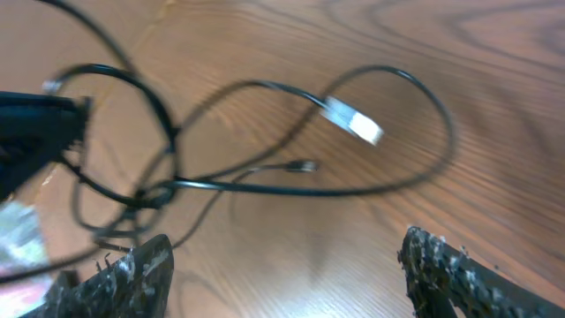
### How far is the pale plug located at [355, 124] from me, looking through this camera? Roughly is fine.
It's roughly 14 inches from the lens.

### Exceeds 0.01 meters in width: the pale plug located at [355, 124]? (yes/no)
Yes

